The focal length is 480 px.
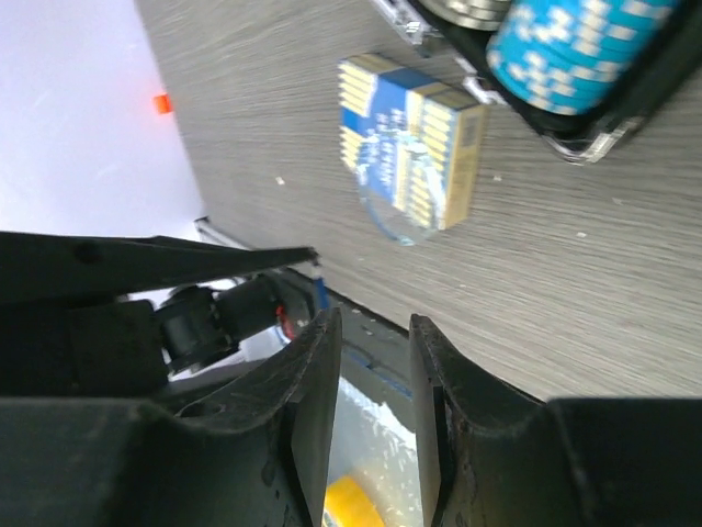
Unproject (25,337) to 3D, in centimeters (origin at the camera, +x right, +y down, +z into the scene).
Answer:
(-10.4, 2.4, 15.8)

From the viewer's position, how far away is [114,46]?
0.692 m

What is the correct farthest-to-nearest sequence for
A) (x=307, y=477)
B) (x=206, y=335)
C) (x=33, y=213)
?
1. (x=33, y=213)
2. (x=206, y=335)
3. (x=307, y=477)

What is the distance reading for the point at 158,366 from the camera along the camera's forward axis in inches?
8.36

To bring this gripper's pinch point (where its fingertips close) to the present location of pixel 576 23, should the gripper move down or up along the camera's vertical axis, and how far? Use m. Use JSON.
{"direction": "up", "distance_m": 0.082}

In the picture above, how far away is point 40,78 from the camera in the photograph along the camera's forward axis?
2.160 feet

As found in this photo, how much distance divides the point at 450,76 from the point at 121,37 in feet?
2.098

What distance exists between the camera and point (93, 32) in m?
0.675

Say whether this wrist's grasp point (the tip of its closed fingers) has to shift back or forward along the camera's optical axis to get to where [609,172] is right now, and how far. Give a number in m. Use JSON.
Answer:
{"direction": "forward", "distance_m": 0.029}

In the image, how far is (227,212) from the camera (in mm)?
654

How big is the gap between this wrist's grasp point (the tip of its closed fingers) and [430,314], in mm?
184

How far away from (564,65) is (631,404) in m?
0.126

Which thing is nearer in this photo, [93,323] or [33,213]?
[93,323]

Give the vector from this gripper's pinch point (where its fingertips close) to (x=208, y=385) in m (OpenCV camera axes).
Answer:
(-0.061, 0.029, 0.035)

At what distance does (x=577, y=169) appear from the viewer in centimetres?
18.9

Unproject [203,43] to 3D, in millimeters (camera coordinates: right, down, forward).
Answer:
(-149, -223, 490)

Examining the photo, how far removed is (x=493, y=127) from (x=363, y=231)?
0.157 metres

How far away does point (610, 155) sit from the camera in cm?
17.5

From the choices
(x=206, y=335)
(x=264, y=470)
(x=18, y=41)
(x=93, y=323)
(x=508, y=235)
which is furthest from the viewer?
(x=18, y=41)

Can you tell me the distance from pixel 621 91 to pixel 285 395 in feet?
0.414

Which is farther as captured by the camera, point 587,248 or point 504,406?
point 587,248

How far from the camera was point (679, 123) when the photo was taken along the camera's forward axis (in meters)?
0.150

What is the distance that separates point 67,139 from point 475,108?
67.1cm

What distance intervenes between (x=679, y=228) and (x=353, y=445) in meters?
0.483

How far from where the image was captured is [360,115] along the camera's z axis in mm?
266

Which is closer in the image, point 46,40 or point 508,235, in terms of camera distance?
point 508,235

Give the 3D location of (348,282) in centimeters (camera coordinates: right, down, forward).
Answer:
(-0.1, 1.7, 41.8)
